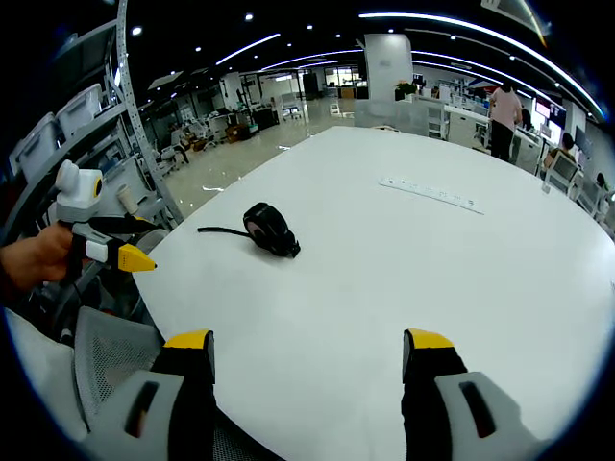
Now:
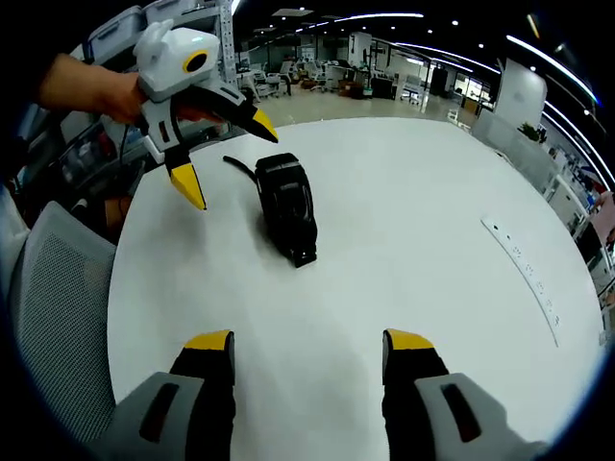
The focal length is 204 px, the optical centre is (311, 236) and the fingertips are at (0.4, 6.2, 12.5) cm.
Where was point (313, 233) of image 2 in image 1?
[293, 237]
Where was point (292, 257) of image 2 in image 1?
[289, 253]
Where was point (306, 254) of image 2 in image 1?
[295, 248]
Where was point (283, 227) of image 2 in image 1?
[278, 239]
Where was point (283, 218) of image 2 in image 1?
[277, 235]
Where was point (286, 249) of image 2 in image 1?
[284, 251]
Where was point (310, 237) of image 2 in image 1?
[292, 239]
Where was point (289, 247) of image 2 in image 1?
[285, 249]
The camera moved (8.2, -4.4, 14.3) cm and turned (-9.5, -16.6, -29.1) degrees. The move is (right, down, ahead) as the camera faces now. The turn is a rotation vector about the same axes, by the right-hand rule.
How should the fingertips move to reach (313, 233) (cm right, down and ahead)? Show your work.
Same point in image 1: (293, 237)
Lens distortion: small
Corrected for the turn = (293, 237) rotated by (9.5, 16.6, 29.1) degrees = (361, 210)
Disparity in x = 361 - 313 = 48 px
Pixels from centre = 361 - 311 = 50 px
Depth = (focal length * move right - pixels from centre * move ahead) / disparity = (204 * 8.2 - 50 * 14.3) / 48 = (1672.8 - 715) / 48 = 957.8 / 48 = 20.0 cm
Right of the camera = (x - centre x) * depth / focal length = (313 - 311) * 20.0 / 204 = 0.2 cm
Down from the camera = (y - centre y) * depth / focal length = (233 - 236) * 20.0 / 204 = -0.3 cm
Offset = (right, down, depth) - fingertips = (0.2, -0.3, 20.0) - (0.4, 6.2, 12.5) = (-0.2, -6.5, 7.5) cm
Between the fingers? no
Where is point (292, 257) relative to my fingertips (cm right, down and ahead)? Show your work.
Same point in image 1: (289, 253)
Lens distortion: small
Corrected for the turn = (289, 253) rotated by (9.5, 16.6, 29.1) degrees = (349, 222)
Disparity in x = 349 - 292 = 57 px
Pixels from centre = 349 - 311 = 38 px
Depth = (focal length * move right - pixels from centre * move ahead) / disparity = (204 * 8.2 - 38 * 14.3) / 57 = (1672.8 - 543.4) / 57 = 1129.4 / 57 = 19.8 cm
Right of the camera = (x - centre x) * depth / focal length = (292 - 311) * 19.8 / 204 = -1.8 cm
Down from the camera = (y - centre y) * depth / focal length = (257 - 236) * 19.8 / 204 = 2.0 cm
Offset = (right, down, depth) - fingertips = (-1.8, 2.0, 19.8) - (0.4, 6.2, 12.5) = (-2.2, -4.2, 7.3) cm
Between the fingers? no
